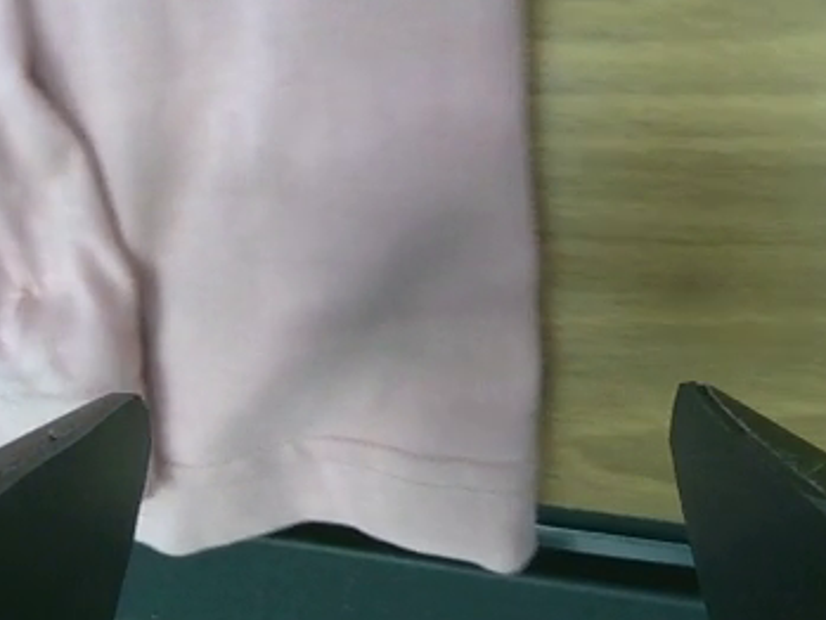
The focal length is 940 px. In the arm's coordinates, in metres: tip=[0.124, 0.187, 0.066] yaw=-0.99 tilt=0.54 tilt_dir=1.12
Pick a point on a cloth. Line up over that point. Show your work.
Cloth: at (100, 36)
Where the gripper would land: (480, 302)
Error right in the image ≈ -0.078 m
Error up in the image ≈ 0.050 m
Image right, in the arm's axes = (cos(yaw), sin(yaw)) = (cos(-0.99), sin(-0.99)) = (0.549, -0.836)
Image up, in the arm's axes = (-sin(yaw), cos(yaw)) = (0.836, 0.549)
Move = error right × image right + error up × image up = -0.078 × (0.549, -0.836) + 0.050 × (0.836, 0.549) = (-0.001, 0.093) m
Target = tip + move = (0.124, 0.187) + (-0.001, 0.093) = (0.123, 0.280) m
Distance to move = √((-0.001)² + 0.093²) = 0.093 m
Already lined up (within 0.02 m)? 0.093 ≥ 0.02, so no
